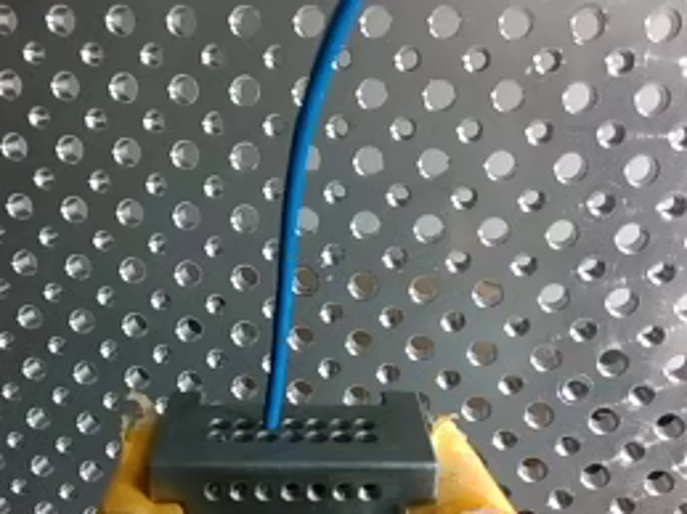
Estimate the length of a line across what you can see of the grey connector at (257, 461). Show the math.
Physical size ≈ 4.4 cm
Opposite edges: (149, 461), (433, 461)
Apparent size = 433 - 149 = 284 px
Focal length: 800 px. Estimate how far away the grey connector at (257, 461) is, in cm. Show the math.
Distance from the camera = focal length × physical size / apparent size = 800 × 4.4 / 284 = 12.4 cm
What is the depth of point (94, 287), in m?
0.282
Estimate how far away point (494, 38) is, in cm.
23.3
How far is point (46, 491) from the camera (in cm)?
31.3
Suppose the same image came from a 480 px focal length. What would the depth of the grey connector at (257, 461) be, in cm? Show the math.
Distance from the camera = focal length × physical size / apparent size = 480 × 4.4 / 284 = 7.4 cm
